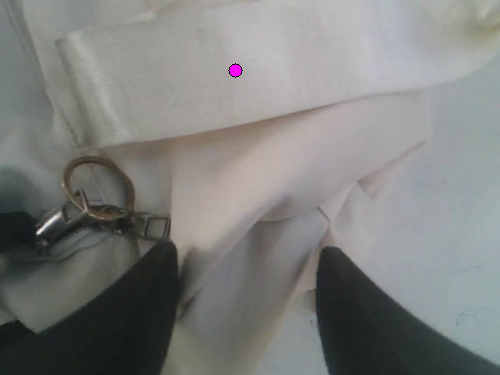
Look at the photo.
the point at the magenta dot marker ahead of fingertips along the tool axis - 1.7 cm
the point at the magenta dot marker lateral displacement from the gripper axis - left 0.3 cm
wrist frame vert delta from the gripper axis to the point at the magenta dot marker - up 6.0 cm
